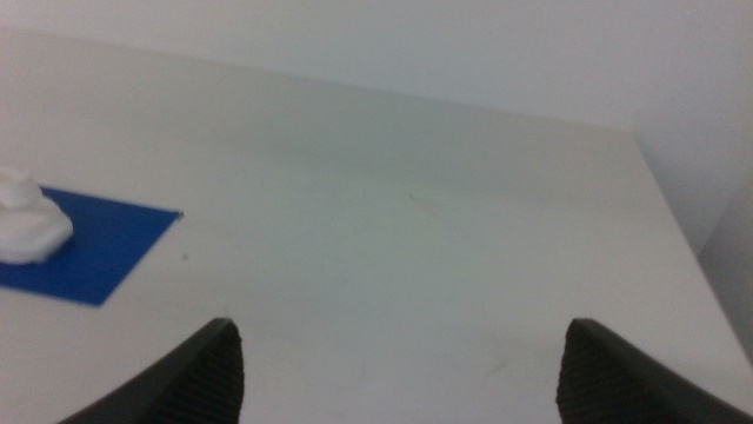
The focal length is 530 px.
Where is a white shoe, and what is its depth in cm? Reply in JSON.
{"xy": [35, 224], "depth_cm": 33.7}
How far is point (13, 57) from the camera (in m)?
0.61
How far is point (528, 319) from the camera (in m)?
0.35
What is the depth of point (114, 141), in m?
0.48
